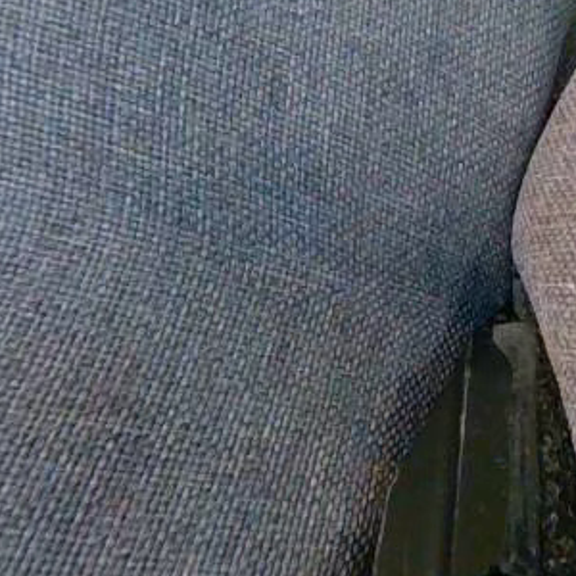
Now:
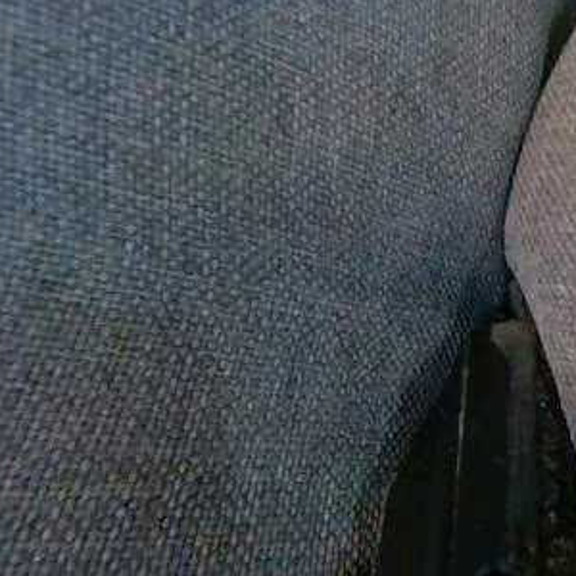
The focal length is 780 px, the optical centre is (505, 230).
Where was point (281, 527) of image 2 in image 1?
moved
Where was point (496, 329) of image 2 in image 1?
on the gripper
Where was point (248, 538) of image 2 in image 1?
moved
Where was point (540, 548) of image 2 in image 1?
on the gripper
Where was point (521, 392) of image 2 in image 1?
on the gripper
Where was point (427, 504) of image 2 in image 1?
on the gripper
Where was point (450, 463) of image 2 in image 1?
on the gripper
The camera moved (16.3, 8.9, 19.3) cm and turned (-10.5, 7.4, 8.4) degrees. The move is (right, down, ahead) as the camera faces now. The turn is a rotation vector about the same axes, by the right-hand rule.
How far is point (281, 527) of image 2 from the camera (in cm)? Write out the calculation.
In image 1: it moved, so can't triangulate
Estimated depth ≈ 7.8 cm
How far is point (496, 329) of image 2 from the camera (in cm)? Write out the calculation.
In image 1: it moves with the camera, so can't triangulate
Estimated depth ≈ 9.1 cm
